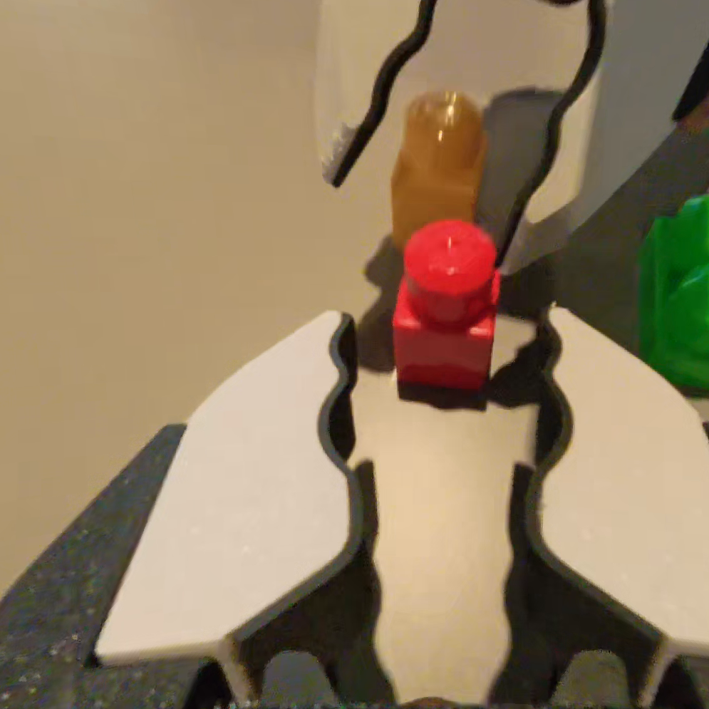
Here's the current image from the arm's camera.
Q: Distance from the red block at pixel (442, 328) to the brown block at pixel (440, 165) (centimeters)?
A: 6.1 cm
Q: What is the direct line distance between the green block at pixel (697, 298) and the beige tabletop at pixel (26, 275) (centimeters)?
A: 24.3 cm
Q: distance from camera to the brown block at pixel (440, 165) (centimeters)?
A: 19.5 cm
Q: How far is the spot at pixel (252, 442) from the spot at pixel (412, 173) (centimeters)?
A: 13.8 cm
